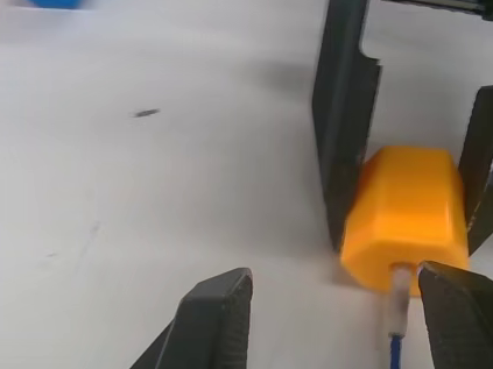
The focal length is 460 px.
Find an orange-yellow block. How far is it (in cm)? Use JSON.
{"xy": [405, 220], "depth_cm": 10.6}
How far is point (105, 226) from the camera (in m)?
0.133
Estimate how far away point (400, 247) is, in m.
0.105
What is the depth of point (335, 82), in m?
0.108
